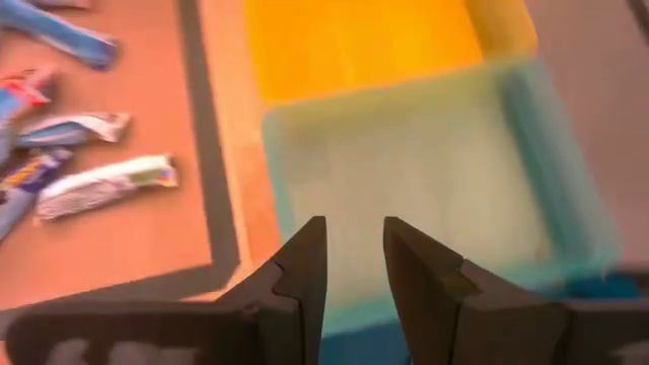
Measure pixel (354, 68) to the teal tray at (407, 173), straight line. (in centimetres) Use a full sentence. The direct distance between pixel (354, 68) and the teal tray at (407, 173) works out to 13.2 centimetres.
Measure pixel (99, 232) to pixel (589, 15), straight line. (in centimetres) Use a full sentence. The direct distance between pixel (99, 232) and pixel (589, 15) works out to 60.0 centimetres.
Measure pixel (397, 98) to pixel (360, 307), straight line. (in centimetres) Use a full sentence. The direct distance between pixel (397, 98) and pixel (360, 307) works out to 20.9 centimetres.
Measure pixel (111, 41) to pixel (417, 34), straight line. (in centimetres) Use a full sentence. The direct distance between pixel (111, 41) and pixel (417, 34) works out to 34.2 centimetres.
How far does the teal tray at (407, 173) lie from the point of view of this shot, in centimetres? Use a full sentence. Relative to the camera, the teal tray at (407, 173) sits at a depth of 32.9 centimetres.
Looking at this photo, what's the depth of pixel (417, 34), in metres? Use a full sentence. In this image, the depth of pixel (417, 34) is roughly 0.372 metres.
